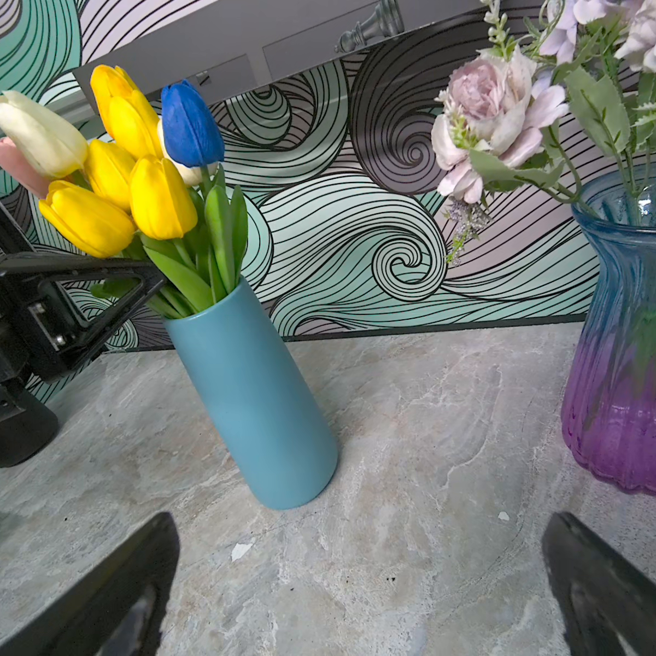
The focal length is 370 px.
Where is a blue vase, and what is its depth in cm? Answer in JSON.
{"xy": [242, 370], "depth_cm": 28.2}
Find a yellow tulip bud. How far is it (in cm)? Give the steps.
Pixel: (111, 162)
Opposite edges: (85, 172), (130, 177)
Size in the image = sqrt((130 - 85)^2 + (177 - 172)^2) = 45 px
Real size ≈ 2.7 cm
Depth = focal length * real size / size in the image = 370 * 2.7 / 45 = 22.2 cm
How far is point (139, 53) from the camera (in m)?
0.317
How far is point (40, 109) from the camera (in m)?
0.201
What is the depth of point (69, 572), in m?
0.392
